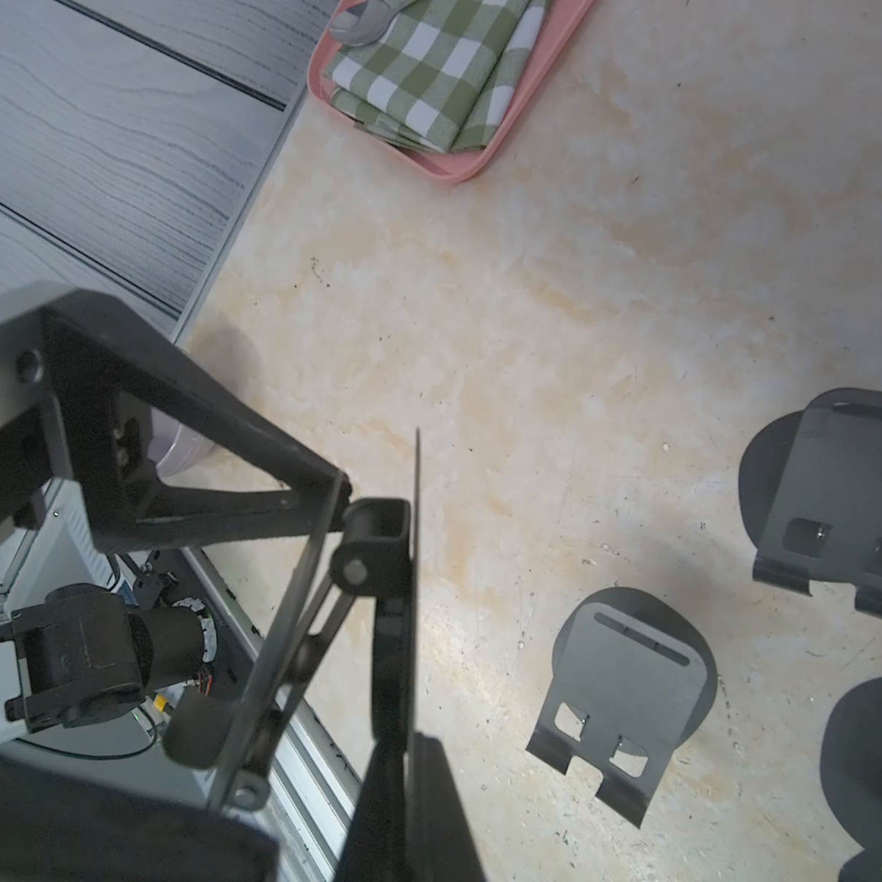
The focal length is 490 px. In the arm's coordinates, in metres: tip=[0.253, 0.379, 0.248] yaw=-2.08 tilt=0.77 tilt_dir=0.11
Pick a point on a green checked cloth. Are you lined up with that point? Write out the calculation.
Green checked cloth: at (423, 90)
Spot straight below the gripper: (586, 628)
Error right in the picture ≈ -0.108 m
Error up in the picture ≈ 0.351 m
Picture right, in the arm's axes = (cos(yaw), sin(yaw)) = (cos(-2.08), sin(-2.08)) = (-0.487, -0.873)
Picture up, in the arm's axes = (-sin(yaw), cos(yaw)) = (0.873, -0.487)
Move = error right · picture right + error up · picture up = -0.108 · (-0.487, -0.873) + 0.351 · (0.873, -0.487) = (0.359, -0.077) m
Goal = tip + move = (0.253, 0.379) + (0.359, -0.077) = (0.612, 0.302) m
Length of the move = √(0.359² + (-0.077)²) = 0.367 m
Lined up (within 0.02 m)? 0.367 ≥ 0.02, so no
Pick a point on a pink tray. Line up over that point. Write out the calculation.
Pink tray: at (447, 170)
Spot straight below the gripper: (586, 628)
Error right in the picture ≈ -0.096 m
Error up in the picture ≈ 0.297 m
Picture right, in the arm's axes = (cos(yaw), sin(yaw)) = (cos(-2.08), sin(-2.08)) = (-0.487, -0.873)
Picture up, in the arm's axes = (-sin(yaw), cos(yaw)) = (0.873, -0.487)
Move = error right · picture right + error up · picture up = -0.096 · (-0.487, -0.873) + 0.297 · (0.873, -0.487) = (0.306, -0.061) m
Goal = tip + move = (0.253, 0.379) + (0.306, -0.061) = (0.559, 0.318) m
Length of the move = √(0.306² + (-0.061)²) = 0.312 m
Lined up to begin with (within 0.02 m)? 0.312 ≥ 0.02, so no
